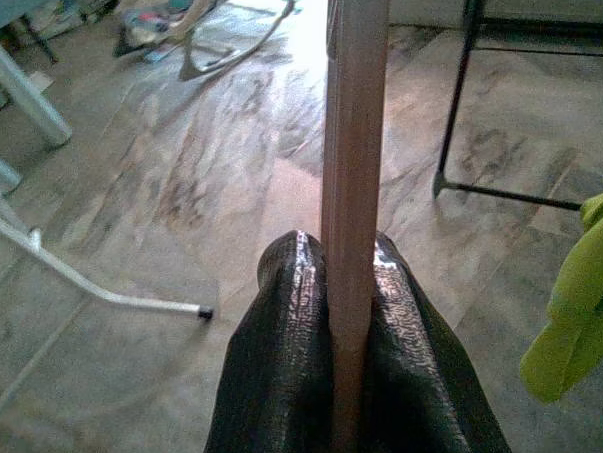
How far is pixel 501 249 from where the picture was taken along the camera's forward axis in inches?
35.15

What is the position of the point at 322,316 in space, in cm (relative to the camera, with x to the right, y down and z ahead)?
(0.3, 1.4, 6.4)

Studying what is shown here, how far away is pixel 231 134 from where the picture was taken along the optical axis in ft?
3.99

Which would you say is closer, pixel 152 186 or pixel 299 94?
pixel 152 186

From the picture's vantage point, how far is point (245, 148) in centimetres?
117.4

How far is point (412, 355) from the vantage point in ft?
0.19

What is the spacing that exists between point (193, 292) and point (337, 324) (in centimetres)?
89.3

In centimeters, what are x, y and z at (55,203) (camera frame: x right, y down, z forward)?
(-68.7, -6.4, 111.8)

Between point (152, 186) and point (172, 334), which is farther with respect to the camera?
point (152, 186)

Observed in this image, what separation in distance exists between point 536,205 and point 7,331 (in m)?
1.24

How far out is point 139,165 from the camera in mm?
1175

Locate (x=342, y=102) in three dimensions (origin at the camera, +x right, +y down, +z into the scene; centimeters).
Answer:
(0.6, -1.8, 6.0)

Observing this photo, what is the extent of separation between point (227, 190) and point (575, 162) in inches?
34.85

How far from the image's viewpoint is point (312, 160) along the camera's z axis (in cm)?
112.0

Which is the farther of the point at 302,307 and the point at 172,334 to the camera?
the point at 172,334

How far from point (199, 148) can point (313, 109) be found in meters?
0.37

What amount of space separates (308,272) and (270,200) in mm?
982

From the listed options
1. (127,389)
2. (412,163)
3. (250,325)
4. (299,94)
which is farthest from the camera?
(299,94)

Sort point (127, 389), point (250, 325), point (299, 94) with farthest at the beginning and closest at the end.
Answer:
point (299, 94) > point (127, 389) > point (250, 325)

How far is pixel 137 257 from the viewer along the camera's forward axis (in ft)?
3.22

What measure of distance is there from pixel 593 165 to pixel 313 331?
1.19 m

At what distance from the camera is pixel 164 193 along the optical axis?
1099mm

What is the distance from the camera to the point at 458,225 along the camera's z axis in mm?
940
